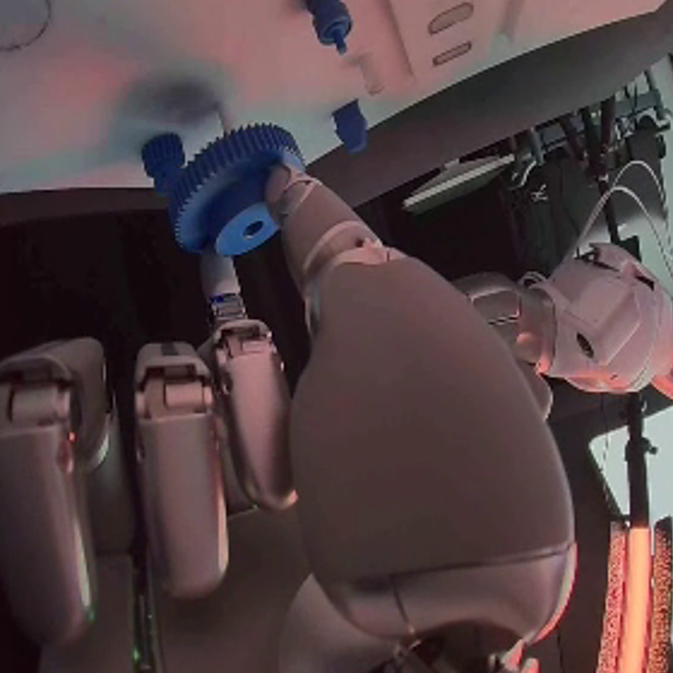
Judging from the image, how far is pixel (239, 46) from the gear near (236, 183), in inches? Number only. 1.8
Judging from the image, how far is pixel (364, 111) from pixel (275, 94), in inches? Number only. 3.3
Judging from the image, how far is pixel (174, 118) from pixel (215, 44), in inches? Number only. 1.7
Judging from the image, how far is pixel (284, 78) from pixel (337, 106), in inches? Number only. 2.4
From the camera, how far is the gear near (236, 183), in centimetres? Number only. 11.5
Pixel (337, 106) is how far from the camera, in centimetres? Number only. 18.7
